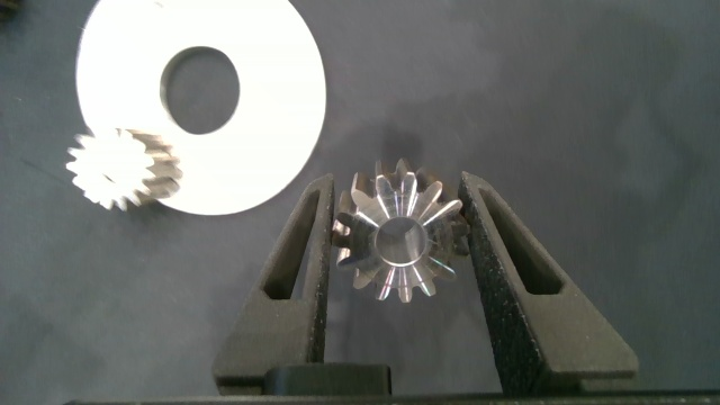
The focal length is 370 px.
est. distance the disc at (270, 101) to the spot at pixel (500, 339) ... 0.168 m
d_depth(the disc at (270, 101), the spot at pixel (500, 339)) ... 0.116 m
est. distance the spot at pixel (1, 151) to the spot at pixel (332, 54) ... 0.208 m
the spot at pixel (570, 358) z distance from camera ... 0.064 m
the spot at pixel (1, 151) depth estimate ... 0.220 m
